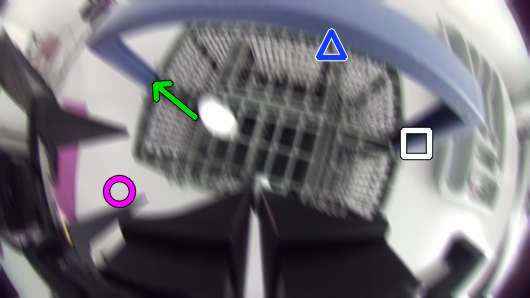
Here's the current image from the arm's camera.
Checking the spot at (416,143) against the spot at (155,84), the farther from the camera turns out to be the spot at (155,84).
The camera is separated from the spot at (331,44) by 14 centimeters.
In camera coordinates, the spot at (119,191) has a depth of 28 centimeters.
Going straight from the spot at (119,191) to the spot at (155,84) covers 26 centimeters.
